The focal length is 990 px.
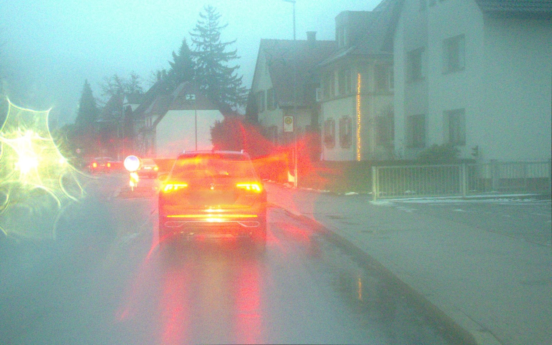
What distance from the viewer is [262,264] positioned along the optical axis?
1531 centimetres

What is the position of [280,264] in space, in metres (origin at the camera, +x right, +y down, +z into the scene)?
(0.09, 1.38, 14.35)

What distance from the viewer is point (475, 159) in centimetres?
3511

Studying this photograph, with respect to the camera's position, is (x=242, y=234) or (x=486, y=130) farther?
(x=486, y=130)

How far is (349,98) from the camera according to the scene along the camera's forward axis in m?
55.2

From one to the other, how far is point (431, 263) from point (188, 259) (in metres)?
4.23

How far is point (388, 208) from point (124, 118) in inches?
619

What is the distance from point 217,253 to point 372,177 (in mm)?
19754

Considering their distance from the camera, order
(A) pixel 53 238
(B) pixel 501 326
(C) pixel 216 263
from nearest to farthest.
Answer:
(B) pixel 501 326
(C) pixel 216 263
(A) pixel 53 238

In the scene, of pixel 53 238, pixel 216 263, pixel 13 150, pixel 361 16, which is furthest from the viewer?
pixel 361 16

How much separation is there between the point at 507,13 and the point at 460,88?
4422 millimetres

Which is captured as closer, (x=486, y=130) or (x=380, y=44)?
(x=486, y=130)

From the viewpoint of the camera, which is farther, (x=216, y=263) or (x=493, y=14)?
(x=493, y=14)

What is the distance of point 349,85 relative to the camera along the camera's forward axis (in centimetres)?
5466

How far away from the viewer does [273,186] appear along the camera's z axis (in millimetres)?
15563

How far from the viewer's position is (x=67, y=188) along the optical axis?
38.5m

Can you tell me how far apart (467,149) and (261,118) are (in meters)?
39.4

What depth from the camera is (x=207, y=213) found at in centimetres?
1547

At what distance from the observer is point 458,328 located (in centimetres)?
853

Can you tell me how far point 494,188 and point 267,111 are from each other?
40.8 meters

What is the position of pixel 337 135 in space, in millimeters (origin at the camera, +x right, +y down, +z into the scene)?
(3704, -1945, 57996)

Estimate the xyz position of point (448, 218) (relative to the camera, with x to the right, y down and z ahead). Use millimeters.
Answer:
(3884, 1097, 21948)

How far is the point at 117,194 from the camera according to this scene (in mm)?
39013
